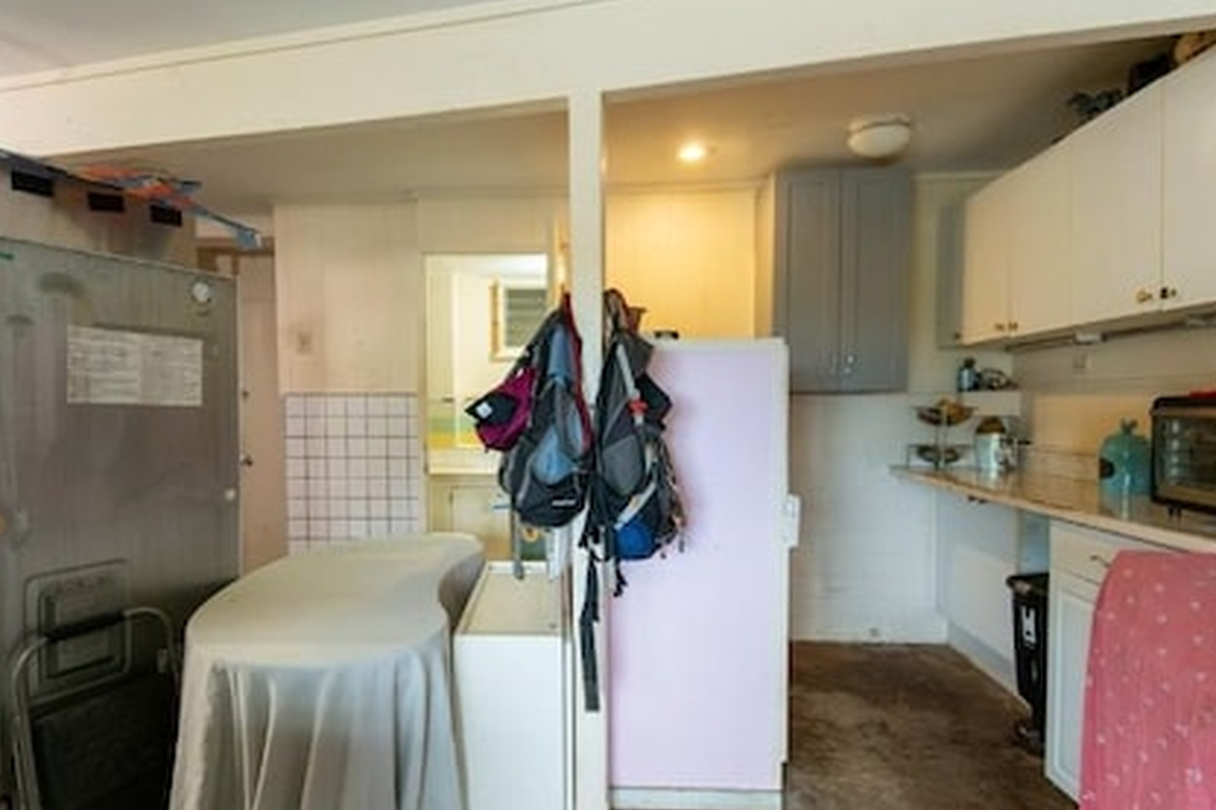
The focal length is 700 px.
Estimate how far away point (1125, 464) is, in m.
2.479
